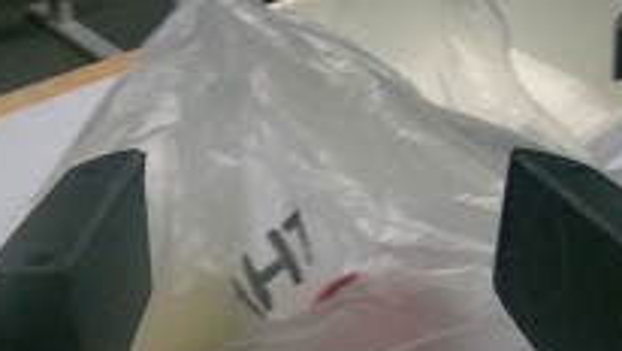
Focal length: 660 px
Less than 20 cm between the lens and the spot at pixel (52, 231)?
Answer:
yes
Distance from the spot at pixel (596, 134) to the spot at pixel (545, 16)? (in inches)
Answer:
5.5 in
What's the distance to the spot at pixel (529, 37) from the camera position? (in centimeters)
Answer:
61.9 cm
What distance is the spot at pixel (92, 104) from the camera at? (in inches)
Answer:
19.6 in
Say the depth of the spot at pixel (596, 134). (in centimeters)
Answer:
51.9 cm
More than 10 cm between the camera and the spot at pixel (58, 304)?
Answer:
no
